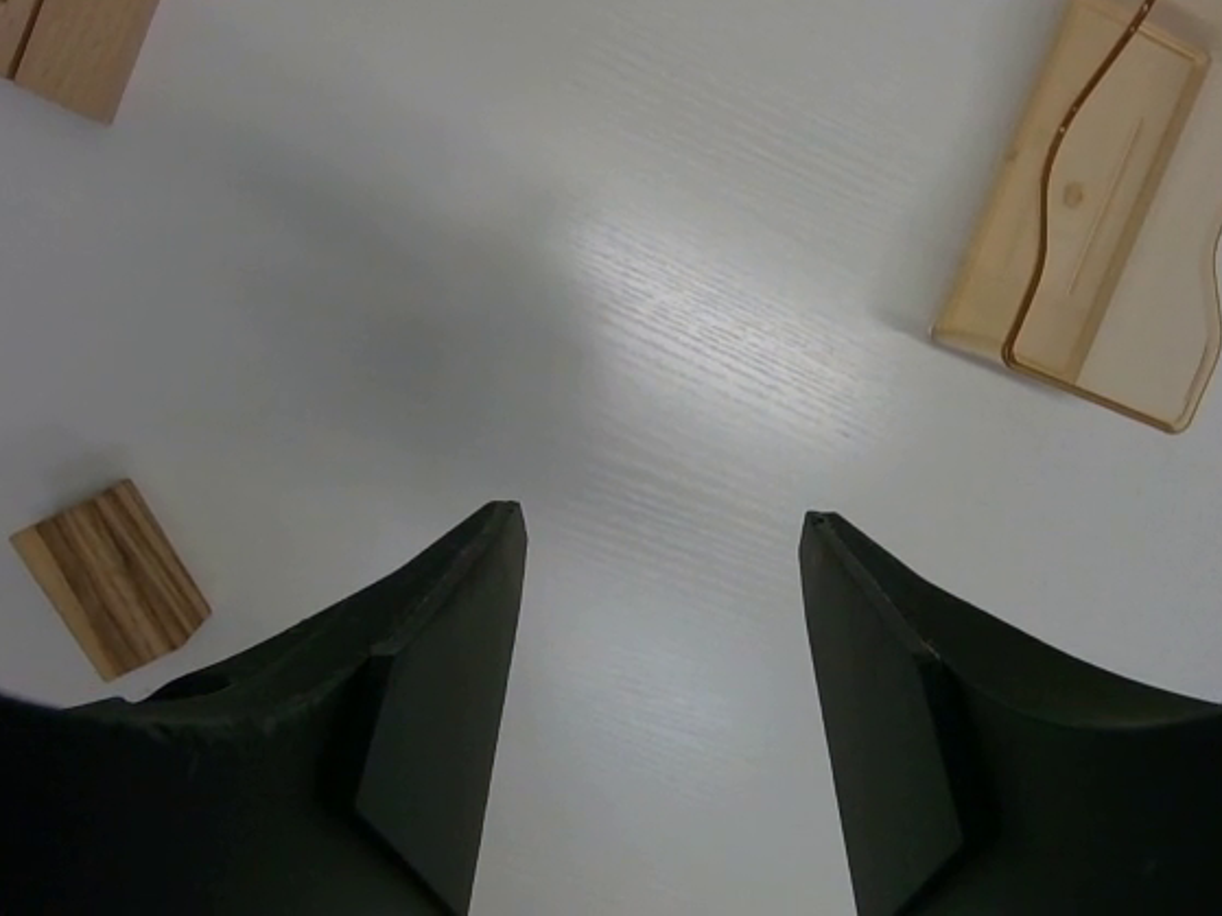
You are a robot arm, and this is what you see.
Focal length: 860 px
Prompt: From end to end, how long is the striped block?
Response: 5.9 centimeters, roughly.

Prompt: How far are the striped block seen at (106, 578) and the amber box seen at (1105, 228) from each other?
Response: Approximately 40.2 centimeters.

